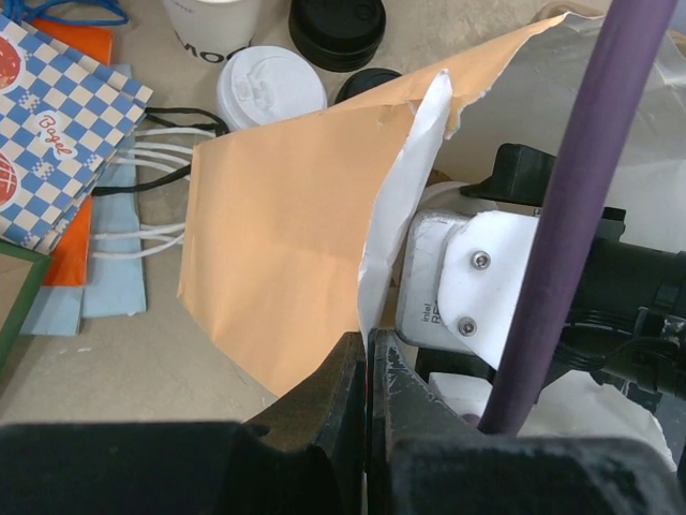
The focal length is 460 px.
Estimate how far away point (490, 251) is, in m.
0.13
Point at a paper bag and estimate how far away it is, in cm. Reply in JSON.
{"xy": [277, 319], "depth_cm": 19.3}
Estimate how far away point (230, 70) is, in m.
0.36
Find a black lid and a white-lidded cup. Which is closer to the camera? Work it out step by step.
Black lid: at (337, 27), depth ~ 41.2 cm
White-lidded cup: at (213, 24), depth ~ 33.8 cm
Compare the depths: 33.8 < 41.2
Closer: white-lidded cup
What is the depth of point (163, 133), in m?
0.38
